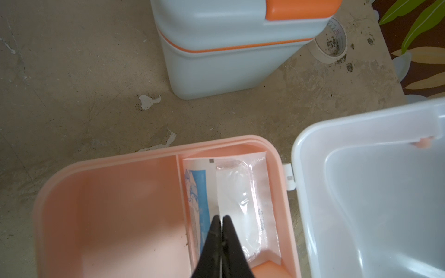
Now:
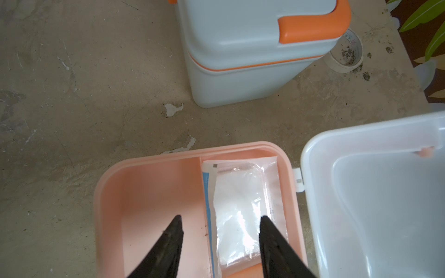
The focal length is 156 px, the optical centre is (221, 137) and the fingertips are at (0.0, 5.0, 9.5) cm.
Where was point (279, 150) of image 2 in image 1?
[268, 145]
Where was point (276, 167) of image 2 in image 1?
[265, 164]
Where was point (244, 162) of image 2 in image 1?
[230, 159]
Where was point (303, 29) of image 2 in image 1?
[292, 4]
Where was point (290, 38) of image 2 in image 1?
[278, 15]
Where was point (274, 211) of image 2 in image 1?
[264, 212]
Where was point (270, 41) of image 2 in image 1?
[256, 17]
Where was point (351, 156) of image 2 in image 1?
[345, 148]
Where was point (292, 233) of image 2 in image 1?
[283, 235]
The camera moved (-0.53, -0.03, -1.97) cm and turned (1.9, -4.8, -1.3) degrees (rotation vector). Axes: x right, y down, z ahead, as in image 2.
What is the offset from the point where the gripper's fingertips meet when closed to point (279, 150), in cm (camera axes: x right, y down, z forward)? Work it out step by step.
Same point in image 1: (268, 145)
Lens distortion: small
Corrected for the turn = (268, 145) rotated by (-1.9, 4.8, 1.3) degrees = (283, 152)
Disparity in x = 283 - 279 = 4 px, too small to triangulate
Estimated depth ≈ 13.9 cm
Right of the camera = (x - centre x) × depth / focal length = (279 - 221) × 13.9 / 156 = 5.2 cm
Down from the camera = (y - centre y) × depth / focal length = (150 - 137) × 13.9 / 156 = 1.2 cm
Offset = (right, down, depth) - fingertips = (5.2, 1.2, 13.9) - (0.0, 5.0, 9.5) = (5.2, -3.8, 4.4) cm
Would the fingertips close on that exact spot? no
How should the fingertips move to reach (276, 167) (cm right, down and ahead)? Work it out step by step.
Same point in image 1: (265, 164)
Lens distortion: small
Corrected for the turn = (265, 164) rotated by (-1.9, 4.8, 1.3) degrees = (279, 171)
Disparity in y = 171 - 167 = 4 px, too small to triangulate
Estimated depth ≈ 14.4 cm
Right of the camera ≈ 5.1 cm
Down from the camera ≈ 2.6 cm
Offset = (right, down, depth) - fingertips = (5.1, 2.6, 14.4) - (0.0, 5.0, 9.5) = (5.1, -2.4, 4.9) cm
Would the fingertips close on that exact spot? no
